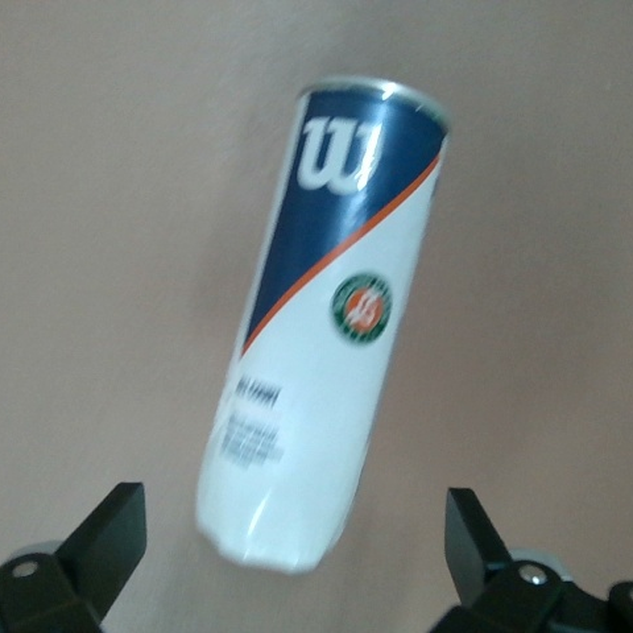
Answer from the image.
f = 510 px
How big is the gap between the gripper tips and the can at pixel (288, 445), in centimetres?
4.6 cm
